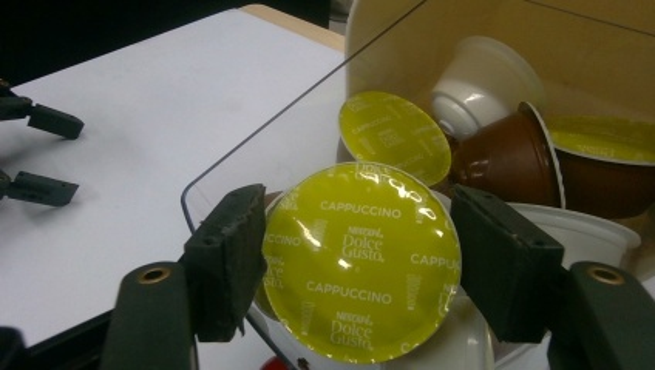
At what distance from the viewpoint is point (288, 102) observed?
0.391 m

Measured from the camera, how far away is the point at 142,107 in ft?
1.243

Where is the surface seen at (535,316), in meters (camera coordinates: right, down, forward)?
(0.045, 0.028, 0.071)

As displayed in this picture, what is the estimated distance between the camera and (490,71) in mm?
145

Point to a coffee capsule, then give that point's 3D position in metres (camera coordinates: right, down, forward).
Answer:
[360,261], at (0.009, 0.019, 0.085)

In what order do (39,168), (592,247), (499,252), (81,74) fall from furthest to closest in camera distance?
(81,74) → (39,168) → (592,247) → (499,252)

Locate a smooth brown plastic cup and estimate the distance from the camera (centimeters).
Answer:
(510, 158), 12.1 centimeters

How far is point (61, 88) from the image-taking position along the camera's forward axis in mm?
398

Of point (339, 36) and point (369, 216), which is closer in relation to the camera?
point (369, 216)

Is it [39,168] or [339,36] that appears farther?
[339,36]

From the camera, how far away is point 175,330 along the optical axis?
5.1 centimetres

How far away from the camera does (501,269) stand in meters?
0.074

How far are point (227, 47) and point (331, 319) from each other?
1.551ft

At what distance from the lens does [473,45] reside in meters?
0.150

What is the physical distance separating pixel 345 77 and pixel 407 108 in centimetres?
3.2

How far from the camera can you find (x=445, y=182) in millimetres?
140

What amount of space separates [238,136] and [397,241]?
29.4cm

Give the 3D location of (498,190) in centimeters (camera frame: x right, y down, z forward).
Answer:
(6.4, 0.2, 12.4)

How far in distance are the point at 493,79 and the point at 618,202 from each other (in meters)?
0.066

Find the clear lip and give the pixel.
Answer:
[232,158]
